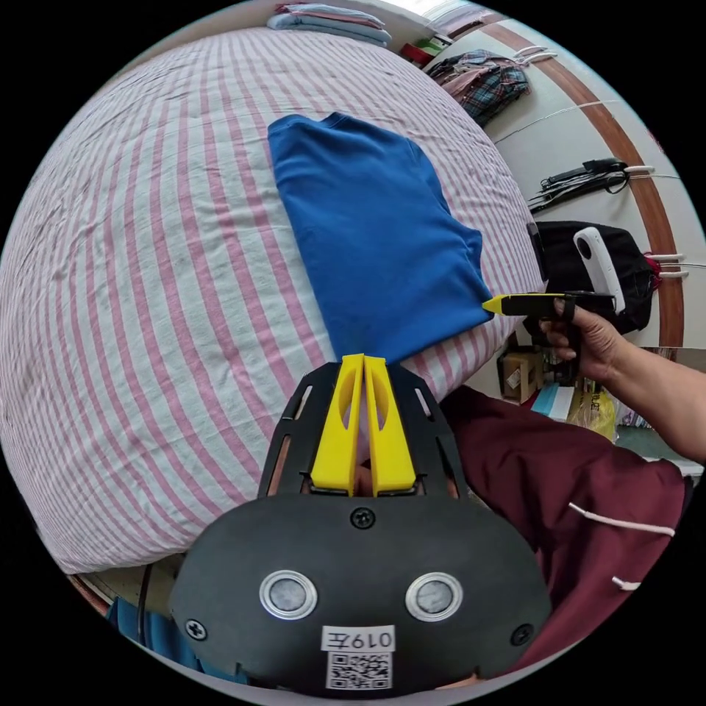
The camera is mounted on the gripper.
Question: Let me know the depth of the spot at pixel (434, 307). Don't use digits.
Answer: Two hundred fifty-nine millimetres

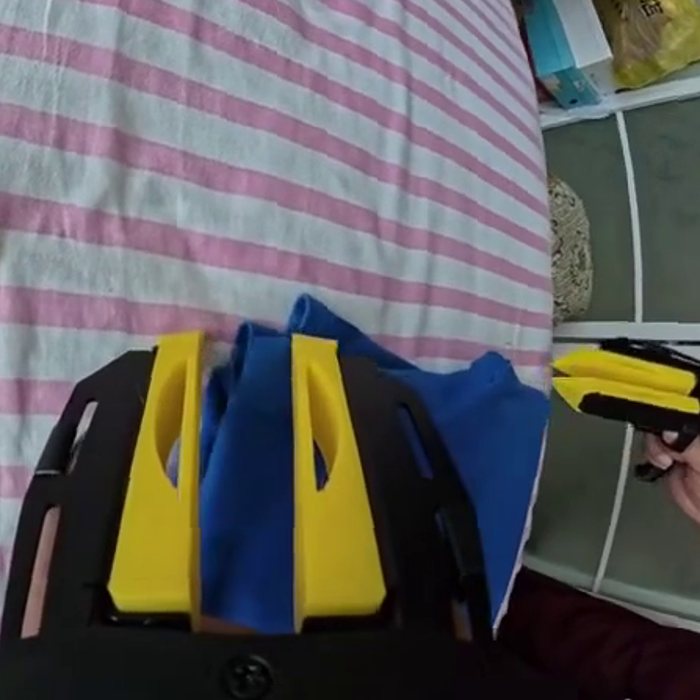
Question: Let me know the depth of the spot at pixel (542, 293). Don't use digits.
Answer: Four hundred sixty-seven millimetres

